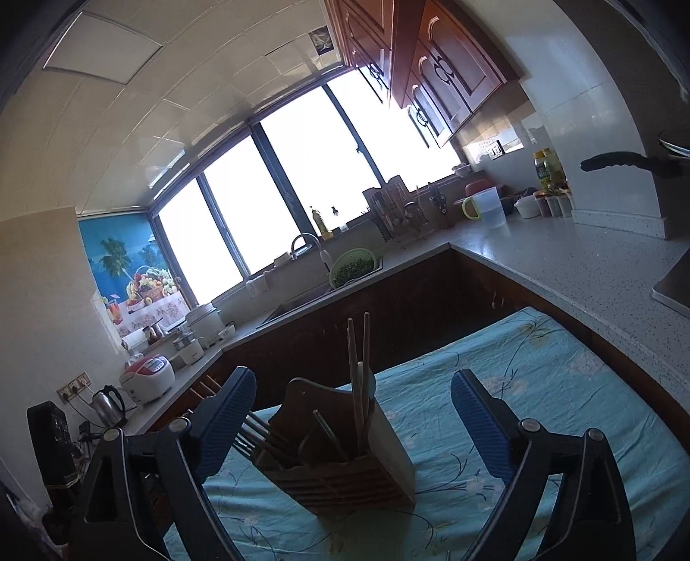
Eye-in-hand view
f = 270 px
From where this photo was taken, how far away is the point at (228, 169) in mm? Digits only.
1741
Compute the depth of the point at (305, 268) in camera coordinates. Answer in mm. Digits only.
1741
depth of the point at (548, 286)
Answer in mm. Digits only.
365
